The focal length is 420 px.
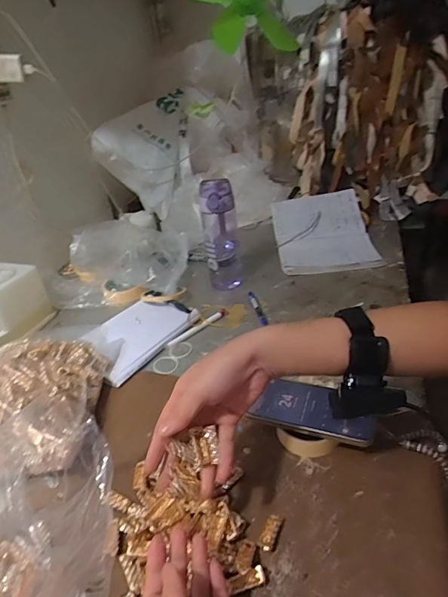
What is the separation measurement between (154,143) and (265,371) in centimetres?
90.3

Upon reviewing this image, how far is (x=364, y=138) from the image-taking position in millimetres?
1088

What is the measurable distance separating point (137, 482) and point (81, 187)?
32.70 inches

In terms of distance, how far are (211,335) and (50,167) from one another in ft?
2.033

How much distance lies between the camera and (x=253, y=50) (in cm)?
115.0

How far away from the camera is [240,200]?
1.138m

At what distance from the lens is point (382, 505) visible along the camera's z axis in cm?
45.0

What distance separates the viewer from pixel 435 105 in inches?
40.33

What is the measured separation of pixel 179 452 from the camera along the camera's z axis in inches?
16.48

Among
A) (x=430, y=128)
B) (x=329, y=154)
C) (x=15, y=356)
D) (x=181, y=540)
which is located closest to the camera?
(x=181, y=540)

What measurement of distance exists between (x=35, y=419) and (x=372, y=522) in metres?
0.403

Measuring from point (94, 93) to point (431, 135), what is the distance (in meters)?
1.019

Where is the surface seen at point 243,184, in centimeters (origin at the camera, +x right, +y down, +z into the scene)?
(5.7, -32.3, 120.3)

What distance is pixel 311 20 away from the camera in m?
1.061

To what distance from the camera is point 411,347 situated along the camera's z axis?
0.405 meters

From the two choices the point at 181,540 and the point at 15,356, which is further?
the point at 15,356

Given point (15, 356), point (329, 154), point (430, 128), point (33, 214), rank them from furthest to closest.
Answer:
point (329, 154) → point (430, 128) → point (33, 214) → point (15, 356)

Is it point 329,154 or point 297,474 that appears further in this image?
point 329,154

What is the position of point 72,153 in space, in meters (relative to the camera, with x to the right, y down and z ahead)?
(-0.372, -0.355, 1.039)

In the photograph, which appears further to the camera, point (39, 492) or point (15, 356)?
point (15, 356)

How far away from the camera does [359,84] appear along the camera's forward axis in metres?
1.019

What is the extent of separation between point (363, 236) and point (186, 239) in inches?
16.61

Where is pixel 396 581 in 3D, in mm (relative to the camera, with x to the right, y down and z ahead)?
(157, 257, 386)
